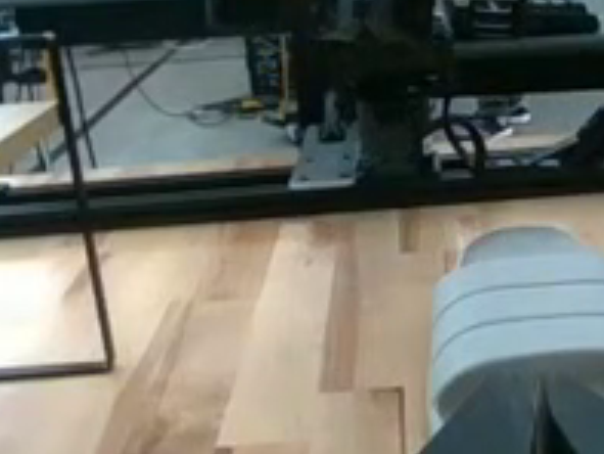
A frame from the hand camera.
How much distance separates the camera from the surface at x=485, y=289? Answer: approx. 0.446 m
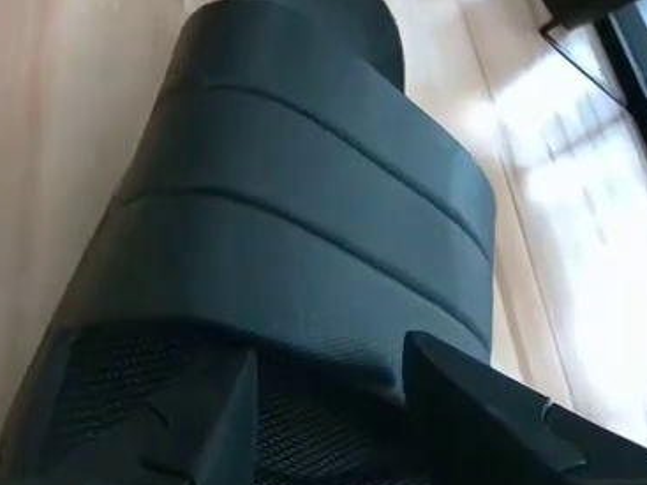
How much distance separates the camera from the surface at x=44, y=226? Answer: approx. 0.140 m
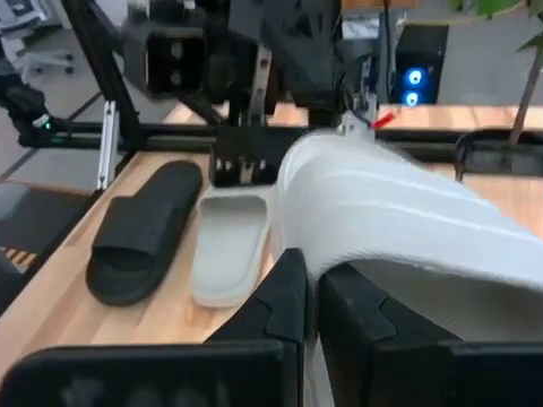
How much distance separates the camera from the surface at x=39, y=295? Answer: approx. 0.490 m
